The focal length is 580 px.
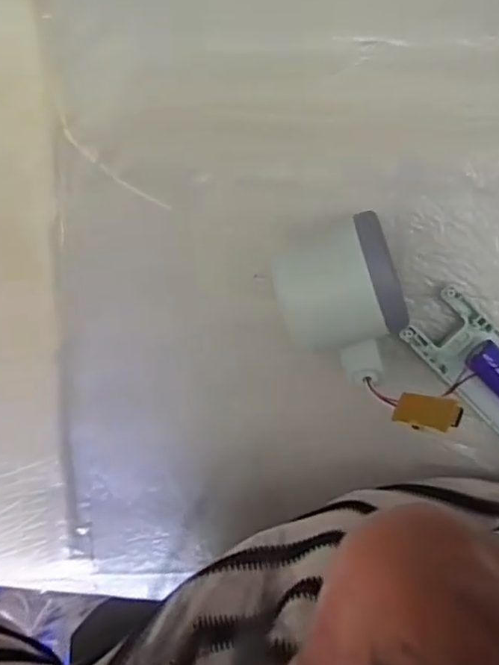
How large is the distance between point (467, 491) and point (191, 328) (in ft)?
0.55

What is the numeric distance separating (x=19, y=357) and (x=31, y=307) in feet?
0.09

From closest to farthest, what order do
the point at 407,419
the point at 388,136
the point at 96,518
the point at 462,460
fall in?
the point at 407,419 → the point at 388,136 → the point at 462,460 → the point at 96,518

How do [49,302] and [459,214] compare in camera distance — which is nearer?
[459,214]

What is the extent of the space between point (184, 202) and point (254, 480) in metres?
0.16

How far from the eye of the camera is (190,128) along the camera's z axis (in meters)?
0.30

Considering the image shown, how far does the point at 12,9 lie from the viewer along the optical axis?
0.30 metres

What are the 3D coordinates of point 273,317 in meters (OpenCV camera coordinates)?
(0.013, -0.009, 0.319)

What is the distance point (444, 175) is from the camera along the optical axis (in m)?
0.28

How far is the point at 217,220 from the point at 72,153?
8.2 cm

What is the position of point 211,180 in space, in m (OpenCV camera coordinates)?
(-0.020, -0.082, 0.306)

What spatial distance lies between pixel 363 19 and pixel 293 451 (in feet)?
0.76

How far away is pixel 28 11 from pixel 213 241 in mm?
150

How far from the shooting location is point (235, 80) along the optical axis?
0.29 metres

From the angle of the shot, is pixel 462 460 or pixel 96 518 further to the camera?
pixel 96 518

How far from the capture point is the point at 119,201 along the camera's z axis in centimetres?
31.5

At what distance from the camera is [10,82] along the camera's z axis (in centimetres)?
30.4

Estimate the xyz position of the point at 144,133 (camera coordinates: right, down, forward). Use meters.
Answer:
(-0.055, -0.105, 0.303)

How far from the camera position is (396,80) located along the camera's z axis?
0.27m

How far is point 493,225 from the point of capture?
280 mm

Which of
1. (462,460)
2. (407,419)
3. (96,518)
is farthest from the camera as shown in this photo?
(96,518)

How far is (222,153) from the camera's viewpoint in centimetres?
30.2

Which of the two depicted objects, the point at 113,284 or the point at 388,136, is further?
the point at 113,284
